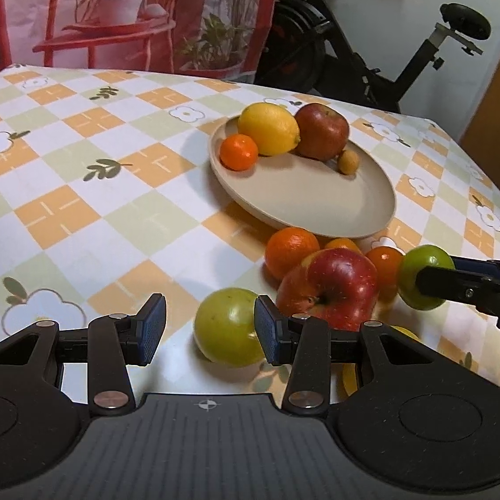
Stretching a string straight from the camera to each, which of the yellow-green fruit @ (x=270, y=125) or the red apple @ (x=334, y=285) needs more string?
the yellow-green fruit
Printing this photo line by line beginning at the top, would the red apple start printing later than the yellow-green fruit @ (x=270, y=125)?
yes
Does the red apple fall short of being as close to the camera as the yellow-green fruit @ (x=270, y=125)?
no
